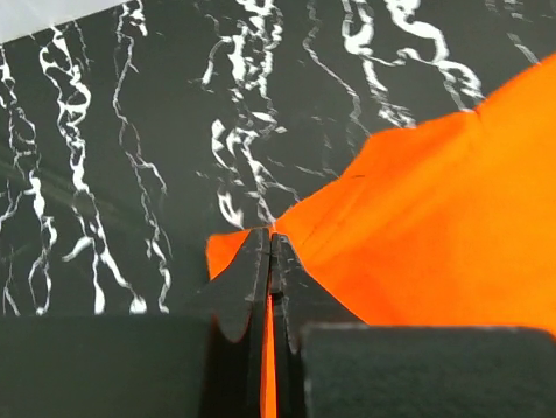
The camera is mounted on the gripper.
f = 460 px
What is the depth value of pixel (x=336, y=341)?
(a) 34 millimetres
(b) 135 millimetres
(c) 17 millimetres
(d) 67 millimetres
a
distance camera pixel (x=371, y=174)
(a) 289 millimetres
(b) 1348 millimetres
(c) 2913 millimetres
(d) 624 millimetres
a
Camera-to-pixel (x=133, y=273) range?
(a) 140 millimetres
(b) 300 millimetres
b
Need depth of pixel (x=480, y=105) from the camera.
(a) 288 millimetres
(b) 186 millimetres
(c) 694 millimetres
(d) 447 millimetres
a
